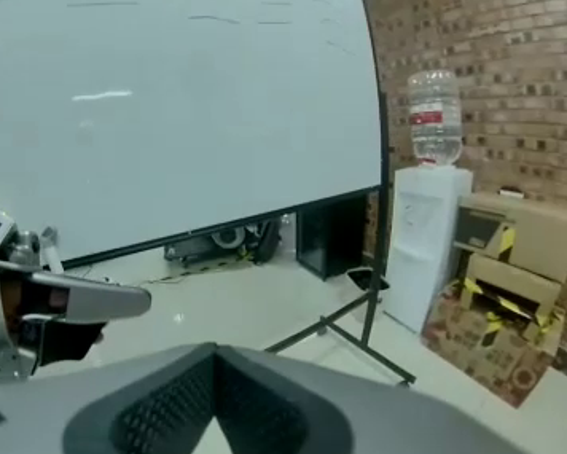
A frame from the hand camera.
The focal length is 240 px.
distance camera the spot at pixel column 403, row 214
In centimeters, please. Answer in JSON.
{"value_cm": 122.2}
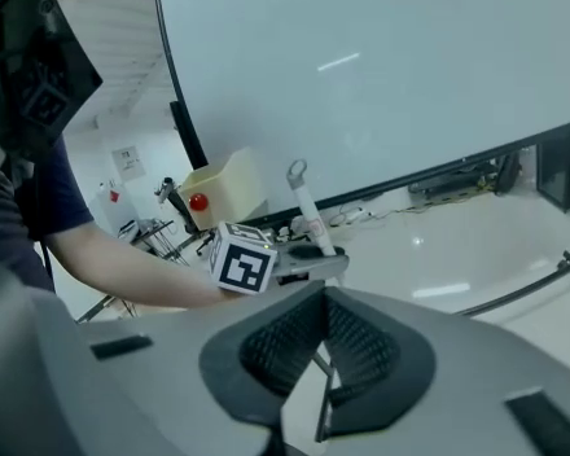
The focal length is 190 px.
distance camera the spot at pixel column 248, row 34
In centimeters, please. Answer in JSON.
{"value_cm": 23.9}
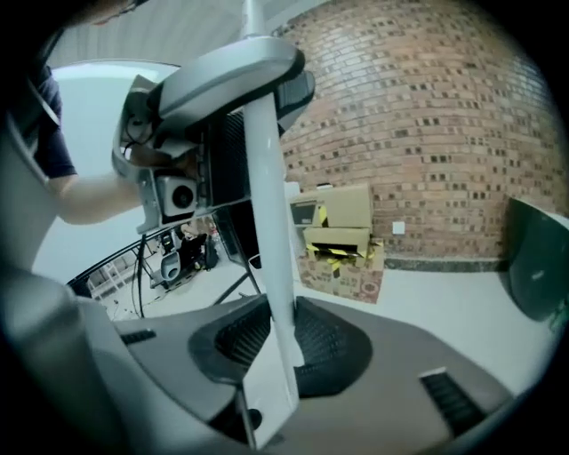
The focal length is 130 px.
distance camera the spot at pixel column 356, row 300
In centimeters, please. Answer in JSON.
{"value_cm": 80.0}
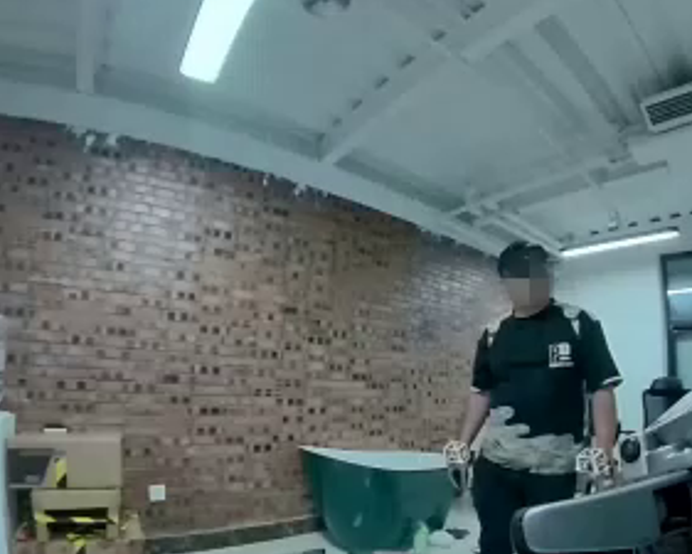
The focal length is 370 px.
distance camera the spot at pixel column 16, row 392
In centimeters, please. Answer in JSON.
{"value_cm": 142.1}
